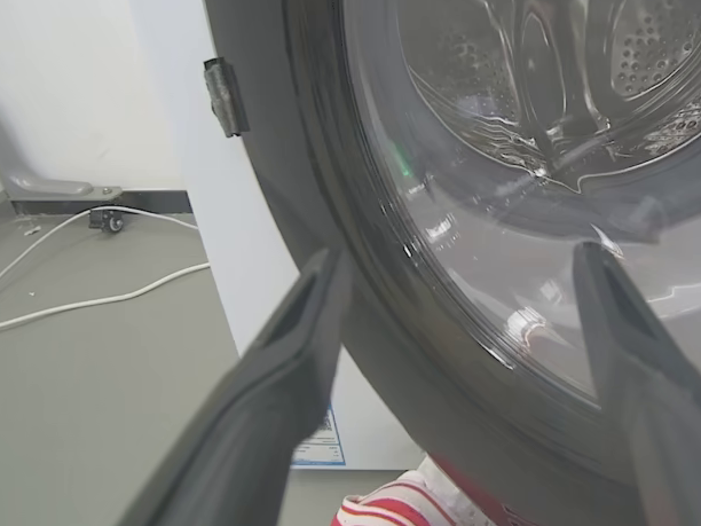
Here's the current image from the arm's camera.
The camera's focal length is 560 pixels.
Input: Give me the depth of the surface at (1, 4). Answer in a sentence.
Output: The camera is separated from the surface at (1, 4) by 104.7 centimetres.
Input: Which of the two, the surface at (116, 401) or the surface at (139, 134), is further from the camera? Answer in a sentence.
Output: Of the surface at (116, 401) and the surface at (139, 134), the camera is farther from the surface at (139, 134).
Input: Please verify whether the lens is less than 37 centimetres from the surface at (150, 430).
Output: Nope
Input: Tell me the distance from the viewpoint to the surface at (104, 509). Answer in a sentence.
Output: The z-distance from the camera to the surface at (104, 509) is 68.7 centimetres.
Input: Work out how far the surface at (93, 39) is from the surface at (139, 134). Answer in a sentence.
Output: Measured in 3D, the distance from the surface at (93, 39) to the surface at (139, 134) is 17.7 centimetres.
